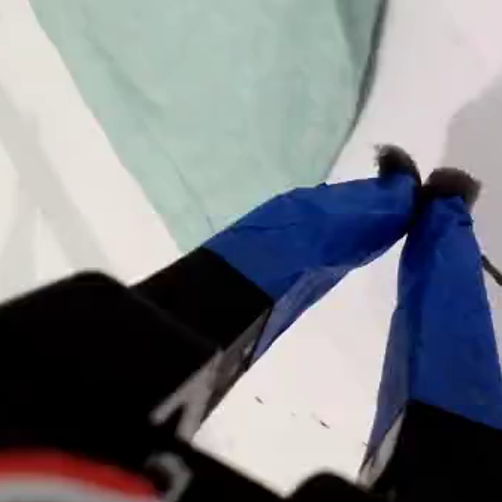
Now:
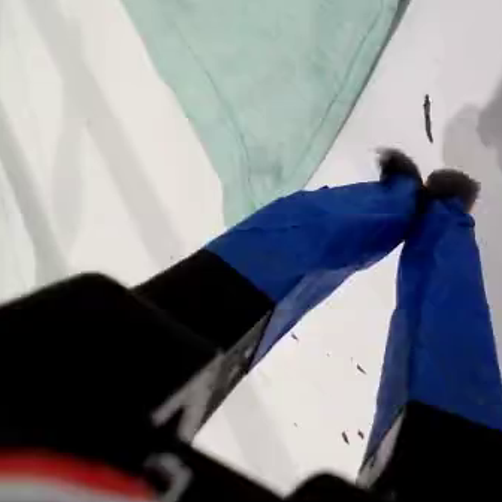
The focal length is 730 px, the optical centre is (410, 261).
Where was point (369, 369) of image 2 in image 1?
[331, 423]
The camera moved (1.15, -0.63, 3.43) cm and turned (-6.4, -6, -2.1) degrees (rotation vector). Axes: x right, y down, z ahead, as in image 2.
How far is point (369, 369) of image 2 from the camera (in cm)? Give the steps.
In image 1: (331, 423)
Lens distortion: small
Without the rotation = (331, 423) rotated by (6.4, 6, 2.1) degrees = (404, 337)
Parallax in x = 404 - 369 = 35 px
Pixels from centre = 404 - 410 = -6 px
Depth = (focal length × move right - pixels from centre × move ahead) / parallax = (730 × 1.15 - (-6) × 3.43) / 35 = (839.5 - (-20.58)) / 35 = 860.08 / 35 = 24.6 cm
